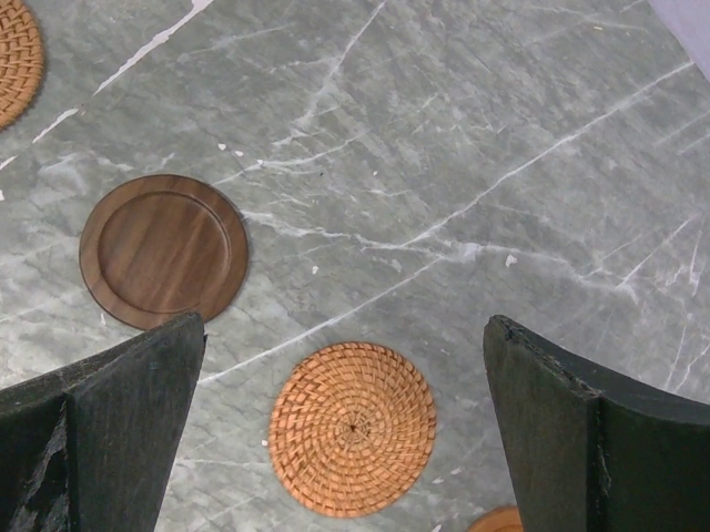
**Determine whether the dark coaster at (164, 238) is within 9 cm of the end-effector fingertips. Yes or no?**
no

